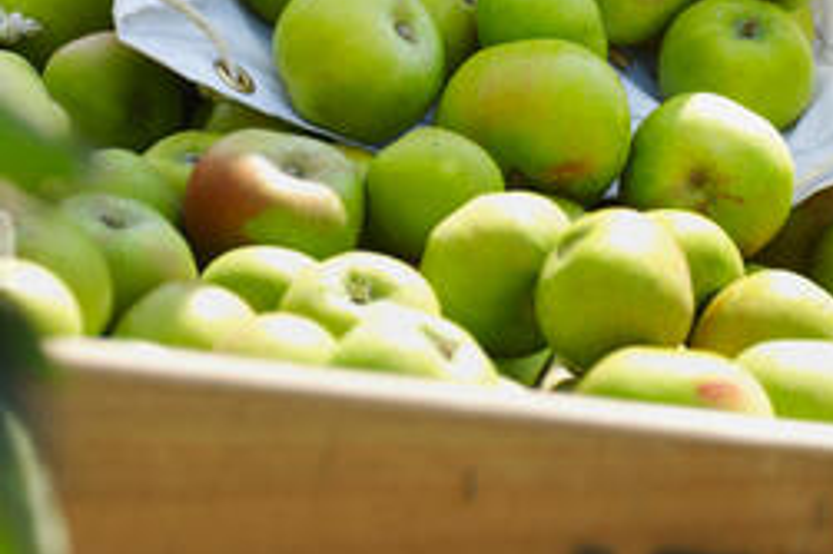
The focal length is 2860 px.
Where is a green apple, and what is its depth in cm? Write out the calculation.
Location: (675, 379)
Edges: (579, 379), (764, 393)
Size in the image = √((764 − 579)² + (393 − 379)²) = 186 px
Real size ≈ 8.2 cm
Distance = focal length × real size / size in the image = 2860 × 8.2 / 186 = 126.1 cm
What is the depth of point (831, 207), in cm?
162.8
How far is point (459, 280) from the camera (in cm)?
138.7
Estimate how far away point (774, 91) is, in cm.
162.4
